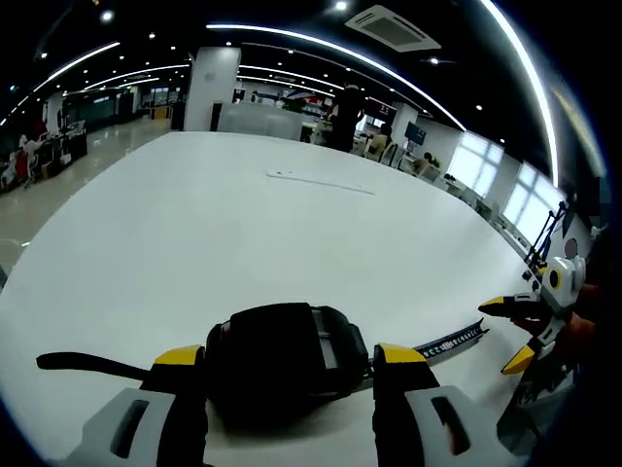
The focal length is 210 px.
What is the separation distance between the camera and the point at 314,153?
69.8cm

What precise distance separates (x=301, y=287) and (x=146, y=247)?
0.608 ft

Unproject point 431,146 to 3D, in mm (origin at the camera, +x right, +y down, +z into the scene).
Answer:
(4178, -3151, 4940)

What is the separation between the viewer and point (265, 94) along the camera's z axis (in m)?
4.90

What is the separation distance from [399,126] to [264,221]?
22.422 feet

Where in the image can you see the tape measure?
(277, 336)

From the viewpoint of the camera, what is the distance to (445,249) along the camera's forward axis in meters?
0.36

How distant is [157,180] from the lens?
31.7cm

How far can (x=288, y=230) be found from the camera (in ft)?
0.91

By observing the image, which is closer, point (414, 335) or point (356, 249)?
point (414, 335)

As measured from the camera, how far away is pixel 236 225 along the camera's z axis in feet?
0.85

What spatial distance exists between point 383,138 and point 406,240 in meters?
3.71

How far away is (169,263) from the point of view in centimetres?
18.6

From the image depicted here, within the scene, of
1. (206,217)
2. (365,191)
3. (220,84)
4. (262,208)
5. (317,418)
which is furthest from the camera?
(220,84)

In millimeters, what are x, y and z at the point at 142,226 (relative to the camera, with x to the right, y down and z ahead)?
(-211, -27, 215)

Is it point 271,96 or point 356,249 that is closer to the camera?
point 356,249

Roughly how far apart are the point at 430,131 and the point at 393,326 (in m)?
7.36

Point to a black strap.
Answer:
[83,363]

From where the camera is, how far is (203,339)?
13.9 cm
